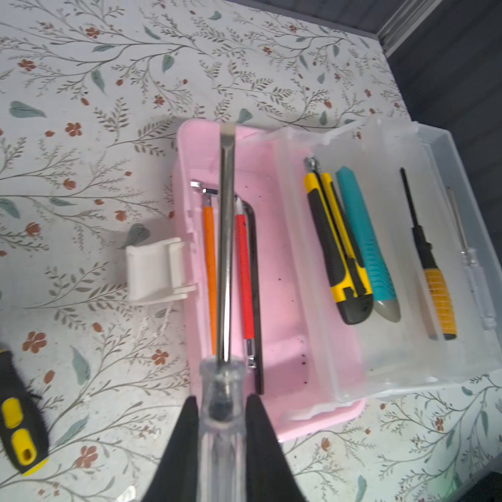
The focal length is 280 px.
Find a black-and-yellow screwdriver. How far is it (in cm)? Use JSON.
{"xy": [436, 283], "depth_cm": 23.7}
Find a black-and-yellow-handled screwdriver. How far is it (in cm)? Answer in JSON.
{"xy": [21, 424], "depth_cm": 19.7}
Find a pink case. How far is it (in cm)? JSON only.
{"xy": [260, 192], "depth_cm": 36.2}
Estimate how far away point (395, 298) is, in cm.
27.1
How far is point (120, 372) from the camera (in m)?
0.251
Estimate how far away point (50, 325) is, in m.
0.241
